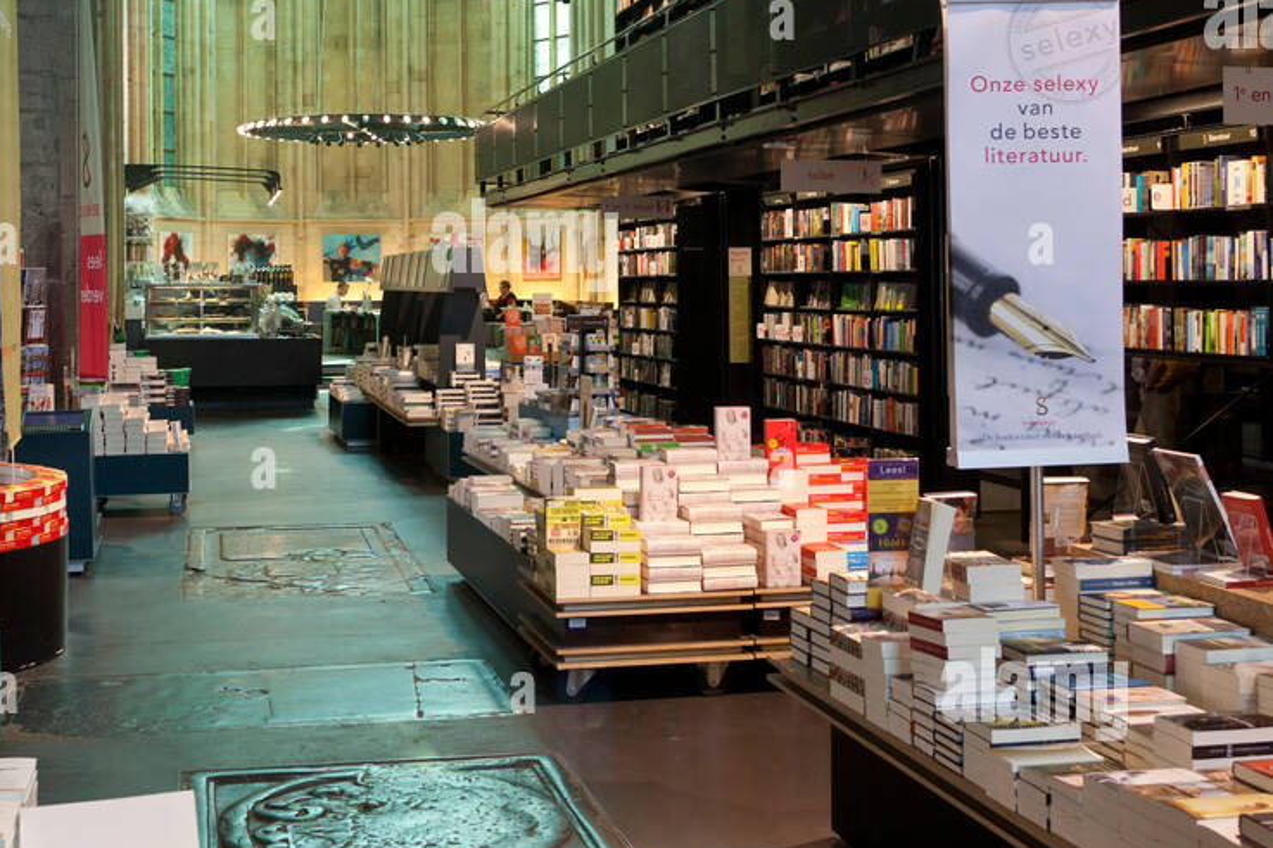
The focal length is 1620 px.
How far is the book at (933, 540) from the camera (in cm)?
452.3
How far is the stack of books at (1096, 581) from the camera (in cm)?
457.8
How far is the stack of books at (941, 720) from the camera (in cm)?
399.2
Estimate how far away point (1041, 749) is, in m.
3.693
